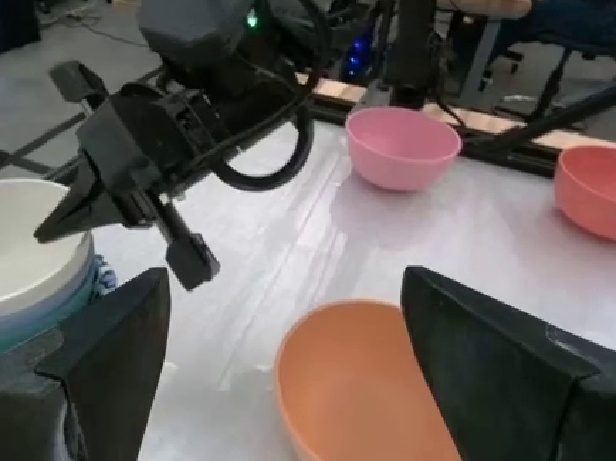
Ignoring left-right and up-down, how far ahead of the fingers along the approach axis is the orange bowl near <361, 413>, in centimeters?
20.0
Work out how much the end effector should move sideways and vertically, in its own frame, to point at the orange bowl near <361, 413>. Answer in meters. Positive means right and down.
(+0.086, +0.228)
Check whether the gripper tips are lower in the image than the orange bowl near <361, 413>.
no
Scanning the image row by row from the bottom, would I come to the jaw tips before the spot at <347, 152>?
yes
